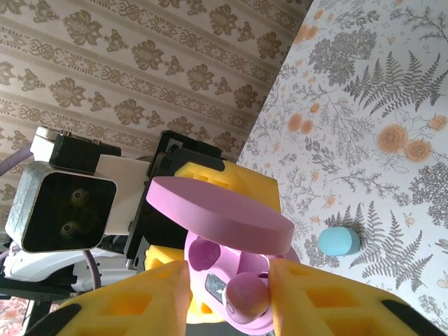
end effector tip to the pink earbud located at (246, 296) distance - 10mm
